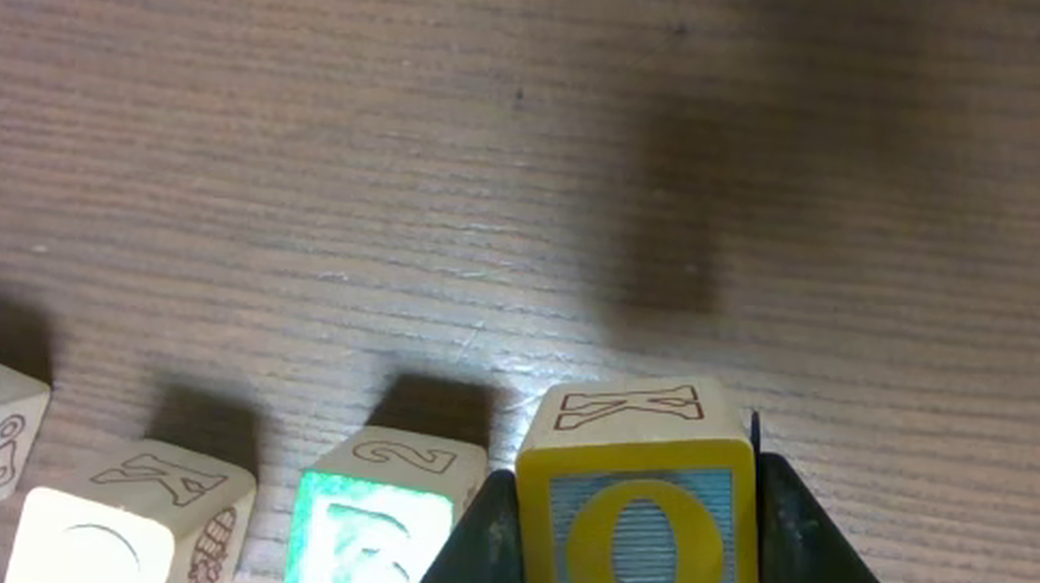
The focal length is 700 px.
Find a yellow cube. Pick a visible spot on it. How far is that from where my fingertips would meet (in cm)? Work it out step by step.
Where the fingertips would meet: at (618, 532), depth ≈ 9.5 cm
Yellow cube: at (638, 459), depth ≈ 8.4 cm
Forward = object depth - fingertip depth = 8.4 - 9.5 = -1.1 cm
Right of the fingertips ≈ 0.2 cm
Down from the fingertips ≈ -1.3 cm
Distance = sqrt(forward^2 + right^2 + down^2) = sqrt((-1.1)^2 + 0.2^2 + (-1.3)^2) = 1.7 cm
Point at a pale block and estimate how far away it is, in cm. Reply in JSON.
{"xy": [132, 534], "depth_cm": 13.4}
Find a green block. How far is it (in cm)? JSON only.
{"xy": [371, 525], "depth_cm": 13.1}
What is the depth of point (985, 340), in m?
0.15
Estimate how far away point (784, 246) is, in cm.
15.5
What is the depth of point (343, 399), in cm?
16.1
